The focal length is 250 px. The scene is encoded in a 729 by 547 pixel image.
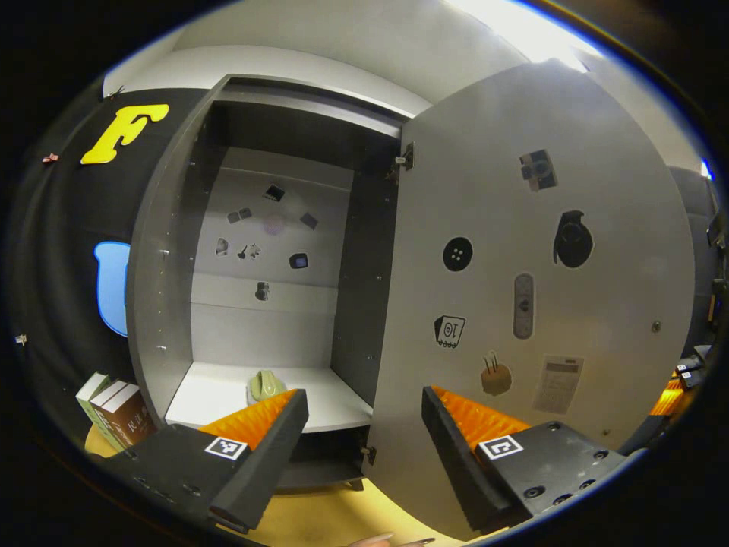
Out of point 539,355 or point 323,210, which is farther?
point 323,210

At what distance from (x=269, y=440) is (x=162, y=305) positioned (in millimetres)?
334

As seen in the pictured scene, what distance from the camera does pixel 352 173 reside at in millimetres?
623

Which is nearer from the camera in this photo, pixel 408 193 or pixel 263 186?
pixel 408 193

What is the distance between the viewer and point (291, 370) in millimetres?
516

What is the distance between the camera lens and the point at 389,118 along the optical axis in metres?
0.373

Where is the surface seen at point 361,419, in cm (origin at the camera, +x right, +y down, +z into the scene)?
(-0.4, 27.2, 33.2)

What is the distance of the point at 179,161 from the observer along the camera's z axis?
0.235 m

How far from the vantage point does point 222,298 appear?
48.8 centimetres

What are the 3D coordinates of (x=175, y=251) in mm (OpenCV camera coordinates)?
(-319, -43, 318)

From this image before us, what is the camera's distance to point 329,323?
59.4cm

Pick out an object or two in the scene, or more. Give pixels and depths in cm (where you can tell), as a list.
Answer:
- table (335, 516)
- cabinet door (532, 289)
- white shelf (335, 399): 40.2 cm

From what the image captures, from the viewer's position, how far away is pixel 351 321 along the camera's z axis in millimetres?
495

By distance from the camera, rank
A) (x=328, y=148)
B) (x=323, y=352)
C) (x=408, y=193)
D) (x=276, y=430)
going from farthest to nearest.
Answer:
(x=323, y=352) > (x=328, y=148) > (x=408, y=193) > (x=276, y=430)

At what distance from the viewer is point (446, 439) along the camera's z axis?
0.271 ft

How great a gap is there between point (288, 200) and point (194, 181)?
25.9 cm

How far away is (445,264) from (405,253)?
0.079 metres

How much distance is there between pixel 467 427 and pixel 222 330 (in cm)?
55.3
